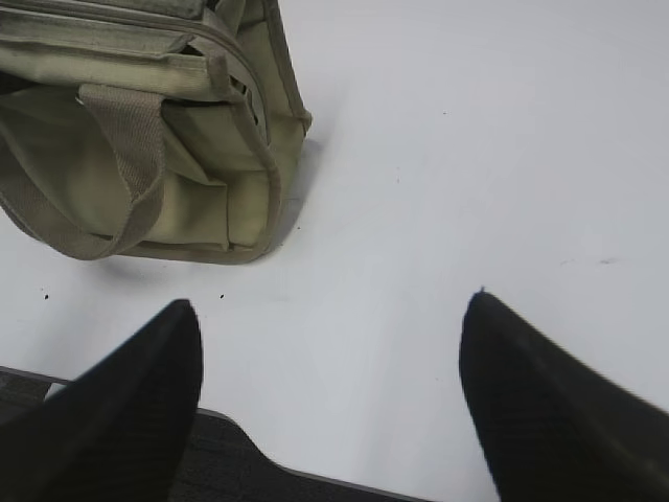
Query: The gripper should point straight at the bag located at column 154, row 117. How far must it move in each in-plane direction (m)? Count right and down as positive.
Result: [-0.095, -0.013]
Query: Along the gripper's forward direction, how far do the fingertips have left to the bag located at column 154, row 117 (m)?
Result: 0.190
